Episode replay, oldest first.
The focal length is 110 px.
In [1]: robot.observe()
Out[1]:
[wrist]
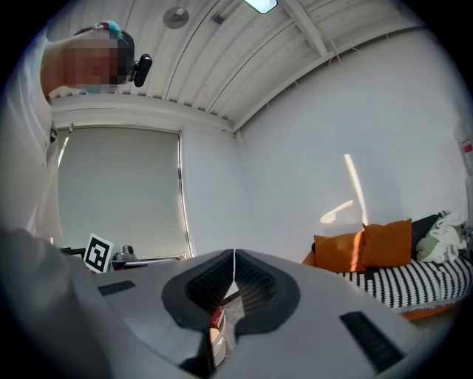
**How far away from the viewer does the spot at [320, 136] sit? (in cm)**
101.9 centimeters.

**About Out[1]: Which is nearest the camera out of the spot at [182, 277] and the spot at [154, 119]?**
The spot at [182, 277].

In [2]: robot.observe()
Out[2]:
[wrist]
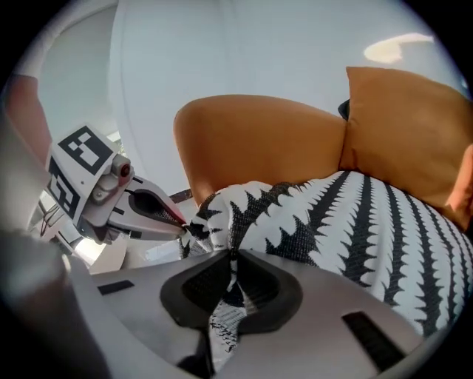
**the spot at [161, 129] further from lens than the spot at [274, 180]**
Yes.

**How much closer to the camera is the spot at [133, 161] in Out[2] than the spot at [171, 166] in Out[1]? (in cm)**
63.8 centimeters.

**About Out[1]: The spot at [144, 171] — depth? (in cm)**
111.6 centimeters.

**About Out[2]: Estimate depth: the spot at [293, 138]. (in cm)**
16.3 centimeters.

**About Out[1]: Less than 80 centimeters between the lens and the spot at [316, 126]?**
No.

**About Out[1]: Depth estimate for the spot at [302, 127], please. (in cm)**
117.0 centimeters.

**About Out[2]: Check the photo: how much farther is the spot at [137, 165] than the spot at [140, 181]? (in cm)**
57.6 centimeters.

